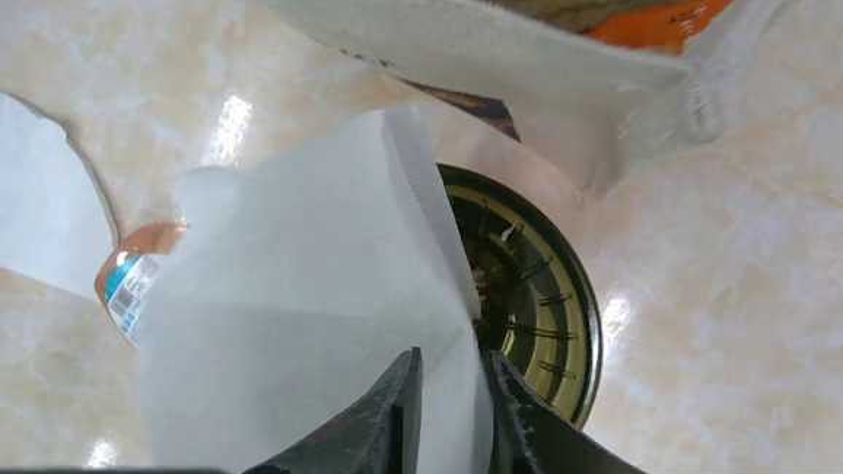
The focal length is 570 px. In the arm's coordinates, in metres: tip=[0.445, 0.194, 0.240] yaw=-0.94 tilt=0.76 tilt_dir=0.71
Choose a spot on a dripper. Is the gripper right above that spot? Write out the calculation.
Dripper: at (543, 311)
Where the gripper would land: (452, 360)
Error right in the picture ≈ 0.025 m
Error up in the picture ≈ 0.009 m
Picture right, in the arm's axes = (cos(yaw), sin(yaw)) = (cos(-0.94), sin(-0.94)) = (0.590, -0.808)
Picture up, in the arm's axes = (-sin(yaw), cos(yaw)) = (0.808, 0.590)
Move = error right · picture right + error up · picture up = 0.025 · (0.590, -0.808) + 0.009 · (0.808, 0.590) = (0.022, -0.015) m
New position = tip + move = (0.445, 0.194) + (0.022, -0.015) = (0.467, 0.179) m
Length of the move = √(0.022² + (-0.015)²) = 0.027 m
Lined up (within 0.02 m)? 0.027 ≥ 0.02, so no
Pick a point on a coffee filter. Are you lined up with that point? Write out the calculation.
Coffee filter: at (292, 308)
Where the gripper would land: (452, 360)
Error right in the picture ≈ -0.047 m
Error up in the picture ≈ 0.011 m
Picture right, in the arm's axes = (cos(yaw), sin(yaw)) = (cos(-0.94), sin(-0.94)) = (0.590, -0.808)
Picture up, in the arm's axes = (-sin(yaw), cos(yaw)) = (0.808, 0.590)
Move = error right · picture right + error up · picture up = -0.047 · (0.590, -0.808) + 0.011 · (0.808, 0.590) = (-0.019, 0.044) m
New position = tip + move = (0.445, 0.194) + (-0.019, 0.044) = (0.426, 0.238) m
Length of the move = √((-0.019)² + 0.044²) = 0.048 m
Lined up (within 0.02 m)? 0.048 ≥ 0.02, so no
